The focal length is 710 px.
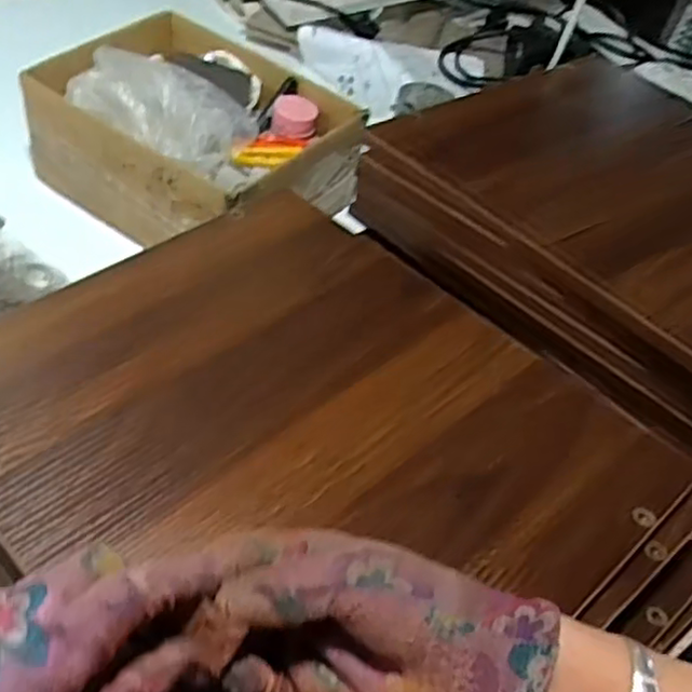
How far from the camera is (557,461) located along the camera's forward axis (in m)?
0.448

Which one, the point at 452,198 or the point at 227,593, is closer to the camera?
the point at 227,593

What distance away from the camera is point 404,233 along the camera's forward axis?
2.142 feet

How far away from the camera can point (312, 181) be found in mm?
849

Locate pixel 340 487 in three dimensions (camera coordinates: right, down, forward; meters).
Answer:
(-0.004, 0.083, 0.408)

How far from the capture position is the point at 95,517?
0.362m

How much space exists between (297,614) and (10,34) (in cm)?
122.3

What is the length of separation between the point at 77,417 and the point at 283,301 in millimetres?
166

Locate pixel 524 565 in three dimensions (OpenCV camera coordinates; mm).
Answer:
(95, 119, 387)

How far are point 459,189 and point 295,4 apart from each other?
77.1 centimetres

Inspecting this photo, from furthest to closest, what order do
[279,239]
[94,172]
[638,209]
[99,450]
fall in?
1. [94,172]
2. [638,209]
3. [279,239]
4. [99,450]

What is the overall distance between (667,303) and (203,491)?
0.357m

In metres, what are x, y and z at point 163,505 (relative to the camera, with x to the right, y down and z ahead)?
(-0.100, 0.088, 0.374)

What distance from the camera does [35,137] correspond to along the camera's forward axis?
841 mm

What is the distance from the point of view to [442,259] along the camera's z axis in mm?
639

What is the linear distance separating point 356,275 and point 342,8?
0.836 m

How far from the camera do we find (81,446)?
0.392m

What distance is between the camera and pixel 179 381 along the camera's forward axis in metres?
0.437

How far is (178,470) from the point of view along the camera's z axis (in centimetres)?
39.3

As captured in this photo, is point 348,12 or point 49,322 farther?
point 348,12

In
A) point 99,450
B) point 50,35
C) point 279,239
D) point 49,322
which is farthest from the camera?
point 50,35

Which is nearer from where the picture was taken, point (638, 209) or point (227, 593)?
point (227, 593)

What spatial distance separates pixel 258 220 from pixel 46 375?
0.219m
